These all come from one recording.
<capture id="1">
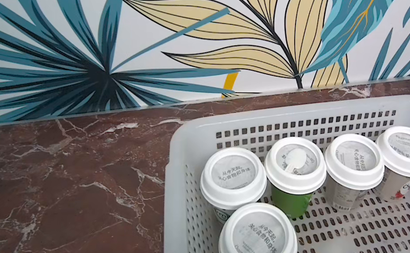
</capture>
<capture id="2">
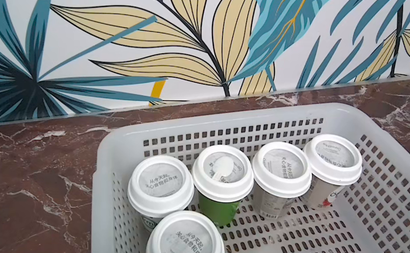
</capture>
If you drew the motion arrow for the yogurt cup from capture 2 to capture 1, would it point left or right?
right
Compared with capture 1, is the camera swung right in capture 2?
yes
